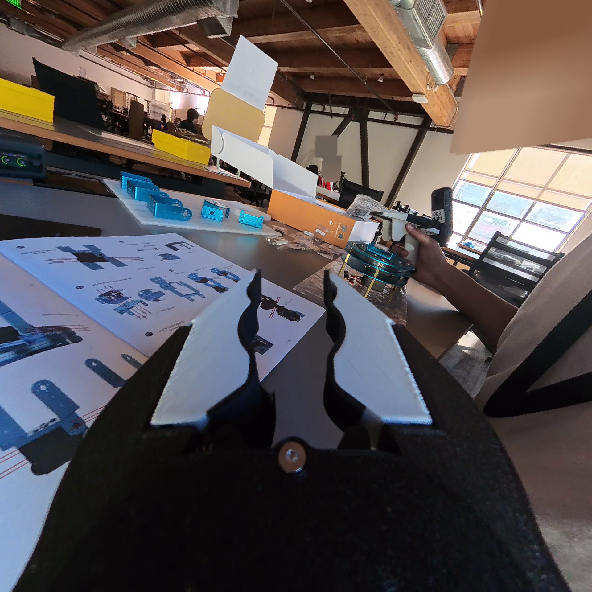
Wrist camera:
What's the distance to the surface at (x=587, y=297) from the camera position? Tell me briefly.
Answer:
In camera coordinates, the surface at (x=587, y=297) has a depth of 8.2 in.
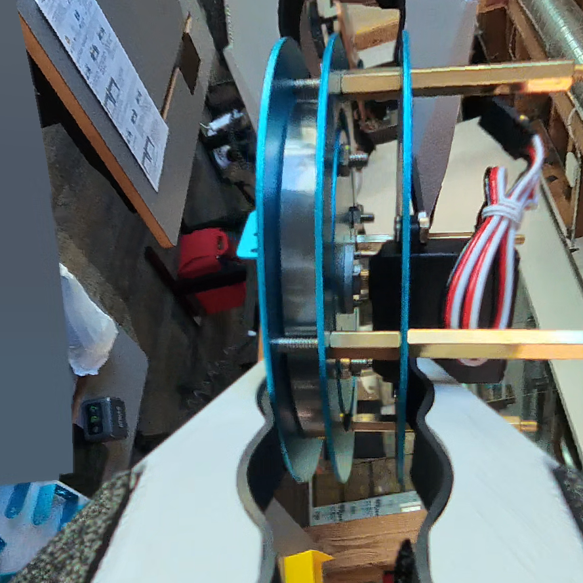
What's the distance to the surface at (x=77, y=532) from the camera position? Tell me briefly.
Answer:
In camera coordinates, the surface at (x=77, y=532) has a depth of 3.1 in.
